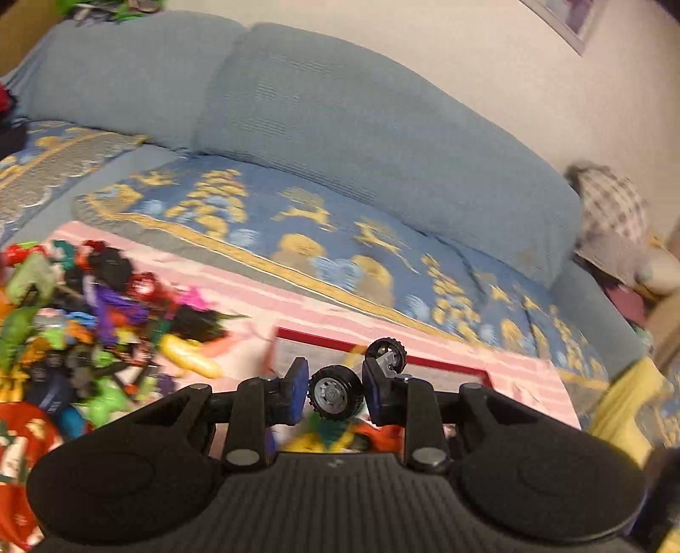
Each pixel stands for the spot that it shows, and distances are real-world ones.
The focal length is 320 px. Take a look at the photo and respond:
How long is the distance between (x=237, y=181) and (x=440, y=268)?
575 mm

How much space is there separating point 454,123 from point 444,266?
1.639 feet

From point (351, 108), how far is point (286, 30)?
14.45 inches

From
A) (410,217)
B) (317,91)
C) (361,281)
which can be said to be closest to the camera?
(361,281)

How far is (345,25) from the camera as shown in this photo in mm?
834

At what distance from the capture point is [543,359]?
0.72 metres

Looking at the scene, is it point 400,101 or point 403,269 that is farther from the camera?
point 400,101

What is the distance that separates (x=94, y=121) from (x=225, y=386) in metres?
1.02

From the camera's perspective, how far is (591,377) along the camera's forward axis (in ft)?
2.65

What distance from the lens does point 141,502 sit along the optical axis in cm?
4.3

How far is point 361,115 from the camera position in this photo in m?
0.86

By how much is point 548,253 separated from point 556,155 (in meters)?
0.49

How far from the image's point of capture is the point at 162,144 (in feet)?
2.70

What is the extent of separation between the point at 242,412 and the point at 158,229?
544mm

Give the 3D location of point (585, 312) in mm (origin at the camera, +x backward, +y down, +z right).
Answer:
(-1052, 101, 1079)

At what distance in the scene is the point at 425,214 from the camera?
39.69 inches

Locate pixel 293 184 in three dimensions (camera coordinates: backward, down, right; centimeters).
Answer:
(-81.5, -28.0, -11.6)

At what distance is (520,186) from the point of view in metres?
1.01

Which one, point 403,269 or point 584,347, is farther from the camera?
point 584,347

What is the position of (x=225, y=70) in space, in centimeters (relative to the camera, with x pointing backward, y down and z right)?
(-77.4, -68.4, -34.8)

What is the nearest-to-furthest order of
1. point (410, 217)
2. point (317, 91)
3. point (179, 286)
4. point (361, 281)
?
point (179, 286) < point (361, 281) < point (317, 91) < point (410, 217)

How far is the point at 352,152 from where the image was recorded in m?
0.91

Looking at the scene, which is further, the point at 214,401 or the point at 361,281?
the point at 361,281
